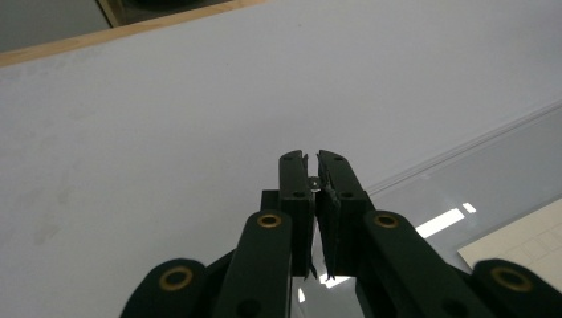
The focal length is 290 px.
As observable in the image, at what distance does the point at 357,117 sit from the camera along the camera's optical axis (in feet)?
0.651

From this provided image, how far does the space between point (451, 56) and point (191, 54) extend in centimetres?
21.8

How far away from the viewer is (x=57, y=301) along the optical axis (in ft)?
0.440

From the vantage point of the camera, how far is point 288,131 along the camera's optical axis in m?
0.192

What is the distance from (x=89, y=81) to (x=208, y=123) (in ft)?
0.379

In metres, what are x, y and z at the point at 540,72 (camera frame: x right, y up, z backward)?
(0.201, 0.068, -0.222)

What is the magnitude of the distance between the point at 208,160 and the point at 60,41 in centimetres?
25.3

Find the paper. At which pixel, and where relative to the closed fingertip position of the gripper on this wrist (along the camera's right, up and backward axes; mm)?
[524, 249], offset (112, -38, -29)

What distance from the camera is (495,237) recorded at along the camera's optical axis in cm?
14.6

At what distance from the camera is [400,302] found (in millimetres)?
54

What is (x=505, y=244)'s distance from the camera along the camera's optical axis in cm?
14.4

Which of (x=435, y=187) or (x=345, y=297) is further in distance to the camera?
(x=435, y=187)

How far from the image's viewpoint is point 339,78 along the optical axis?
0.730 ft

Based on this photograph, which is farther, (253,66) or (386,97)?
(253,66)

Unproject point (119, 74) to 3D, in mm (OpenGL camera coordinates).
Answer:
(-132, 69, -234)

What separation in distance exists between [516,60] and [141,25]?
359 mm

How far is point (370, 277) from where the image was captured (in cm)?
7.2

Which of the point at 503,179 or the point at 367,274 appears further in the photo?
the point at 503,179
